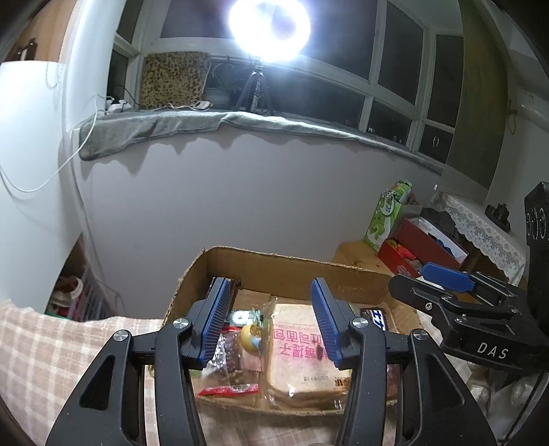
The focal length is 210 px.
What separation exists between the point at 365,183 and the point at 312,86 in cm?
88.0

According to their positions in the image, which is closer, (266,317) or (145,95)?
(266,317)

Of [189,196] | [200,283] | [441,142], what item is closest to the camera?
[200,283]

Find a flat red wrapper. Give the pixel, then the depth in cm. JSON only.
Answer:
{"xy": [228, 389], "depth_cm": 14.5}

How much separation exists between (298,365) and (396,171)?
0.851 metres

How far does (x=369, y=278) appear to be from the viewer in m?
0.254

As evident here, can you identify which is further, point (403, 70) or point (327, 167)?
point (403, 70)

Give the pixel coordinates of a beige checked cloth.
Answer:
(51, 346)

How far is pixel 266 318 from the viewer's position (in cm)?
20.5

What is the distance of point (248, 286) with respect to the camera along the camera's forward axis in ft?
0.881

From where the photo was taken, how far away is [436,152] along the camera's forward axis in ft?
5.077

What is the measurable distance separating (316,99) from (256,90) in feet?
2.724

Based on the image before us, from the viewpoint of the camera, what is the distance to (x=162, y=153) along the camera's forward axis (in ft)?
1.530

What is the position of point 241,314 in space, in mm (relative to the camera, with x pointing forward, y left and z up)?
(230, 34, -100)

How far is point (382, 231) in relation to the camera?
80.6cm

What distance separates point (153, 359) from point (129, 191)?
0.563 metres

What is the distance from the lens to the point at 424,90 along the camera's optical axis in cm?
130.3

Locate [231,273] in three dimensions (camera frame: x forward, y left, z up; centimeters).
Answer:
(26.1, 5.0, -5.8)

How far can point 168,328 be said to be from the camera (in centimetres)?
7.1
